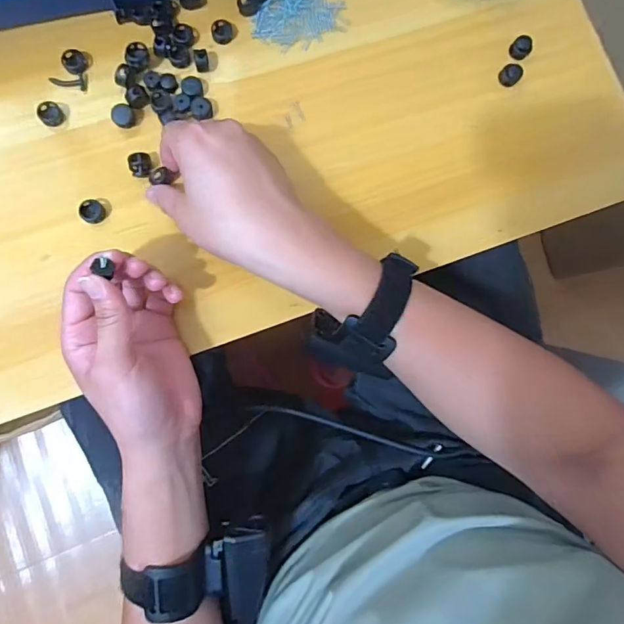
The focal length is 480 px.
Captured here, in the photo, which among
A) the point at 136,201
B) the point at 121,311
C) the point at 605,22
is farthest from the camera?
the point at 605,22

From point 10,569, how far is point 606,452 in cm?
89.1

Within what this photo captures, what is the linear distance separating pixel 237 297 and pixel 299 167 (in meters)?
0.12

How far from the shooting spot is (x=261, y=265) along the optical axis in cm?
28.6

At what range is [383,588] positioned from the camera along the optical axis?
327 mm

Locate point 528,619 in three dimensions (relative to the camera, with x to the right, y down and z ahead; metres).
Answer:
(0.117, 0.167, 0.286)

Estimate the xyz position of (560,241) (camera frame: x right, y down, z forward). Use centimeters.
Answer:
(44.9, -13.1, 89.3)

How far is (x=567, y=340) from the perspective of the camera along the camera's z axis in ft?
3.07

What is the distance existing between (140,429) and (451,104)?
353 mm

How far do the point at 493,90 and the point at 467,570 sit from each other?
368mm

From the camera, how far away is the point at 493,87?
411mm

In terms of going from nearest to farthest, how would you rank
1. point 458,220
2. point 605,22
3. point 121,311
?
point 121,311
point 458,220
point 605,22

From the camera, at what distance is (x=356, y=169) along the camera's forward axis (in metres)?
0.39

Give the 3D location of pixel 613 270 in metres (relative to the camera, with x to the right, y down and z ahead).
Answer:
(0.488, -0.071, 0.808)

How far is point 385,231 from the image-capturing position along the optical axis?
0.38 m

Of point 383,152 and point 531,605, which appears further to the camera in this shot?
point 383,152

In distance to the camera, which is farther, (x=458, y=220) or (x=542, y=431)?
(x=458, y=220)

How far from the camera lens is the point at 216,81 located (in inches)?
14.87

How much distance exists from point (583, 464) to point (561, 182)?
23.3 cm

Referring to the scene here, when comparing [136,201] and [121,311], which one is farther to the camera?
[136,201]

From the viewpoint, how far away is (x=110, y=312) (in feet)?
0.92

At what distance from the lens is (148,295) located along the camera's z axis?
339 millimetres

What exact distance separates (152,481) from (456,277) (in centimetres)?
28.3
